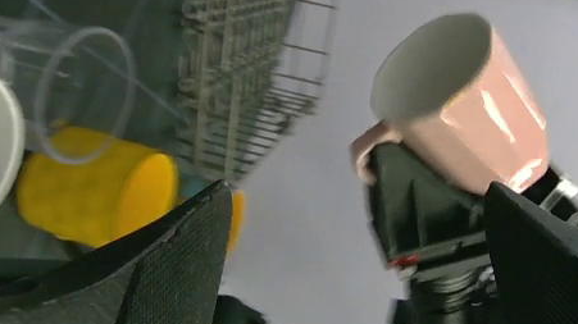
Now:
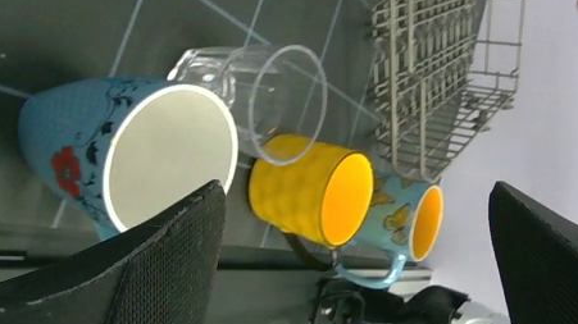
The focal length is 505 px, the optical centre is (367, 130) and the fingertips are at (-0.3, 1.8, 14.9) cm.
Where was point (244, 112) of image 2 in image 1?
[27, 98]
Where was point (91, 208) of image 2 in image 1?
out of view
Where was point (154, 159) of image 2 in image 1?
out of view
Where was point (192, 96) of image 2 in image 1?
out of view
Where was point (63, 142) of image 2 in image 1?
out of view
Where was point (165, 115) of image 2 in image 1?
out of view
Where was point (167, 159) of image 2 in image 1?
out of view
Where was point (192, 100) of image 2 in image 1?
out of view
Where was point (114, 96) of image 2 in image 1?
out of view
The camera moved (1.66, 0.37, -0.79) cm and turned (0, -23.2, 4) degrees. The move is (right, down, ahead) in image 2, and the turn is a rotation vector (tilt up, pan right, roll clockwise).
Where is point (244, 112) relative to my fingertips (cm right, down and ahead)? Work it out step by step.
In image 1: (27, 98)
Lens distortion: small, but the shift is too small to rely on once the turn is undone
Estimated depth ≈ 31.6 cm
Right of the camera = (x − centre x) × depth ÷ focal length = (244 − 367) × 31.6 ÷ 505 = -7.7 cm
Down from the camera = (y − centre y) × depth ÷ focal length = (112 − 130) × 31.6 ÷ 505 = -1.1 cm
Offset = (right, down, depth) − fingertips = (-7.7, -1.1, 31.6) − (-0.3, 1.8, 14.9) = (-7.4, -2.9, 16.7) cm
If I closed now, would that point be between the fingertips? no
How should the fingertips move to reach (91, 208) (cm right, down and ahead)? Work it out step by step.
In image 1: out of view, so can't triangulate
Estimated depth ≈ 23.0 cm
Right of the camera = (x − centre x) × depth ÷ focal length = (91 − 367) × 23.0 ÷ 505 = -12.6 cm
Down from the camera = (y − centre y) × depth ÷ focal length = (208 − 130) × 23.0 ÷ 505 = 3.6 cm
Offset = (right, down, depth) − fingertips = (-12.6, 3.6, 23.0) − (-0.3, 1.8, 14.9) = (-12.3, 1.8, 8.1) cm
If I closed now, would that point be between the fingertips? no
